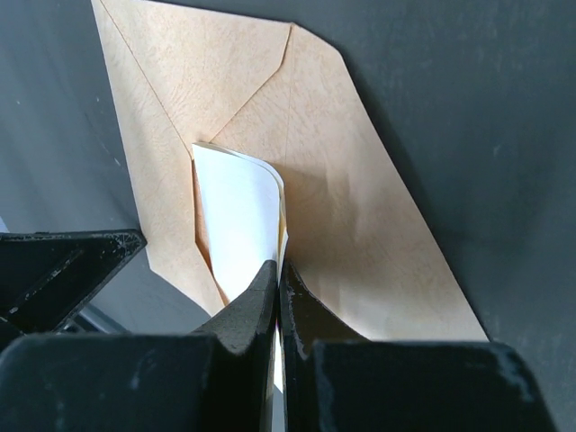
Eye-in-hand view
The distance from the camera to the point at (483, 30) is 7.5 centimetres.
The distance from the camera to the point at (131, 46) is 15.2 centimetres.
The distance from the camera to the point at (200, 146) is 14.8 centimetres.
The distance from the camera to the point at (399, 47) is 8.7 centimetres.
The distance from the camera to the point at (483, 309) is 10.4 centimetres.
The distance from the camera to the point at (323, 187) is 12.0 centimetres.
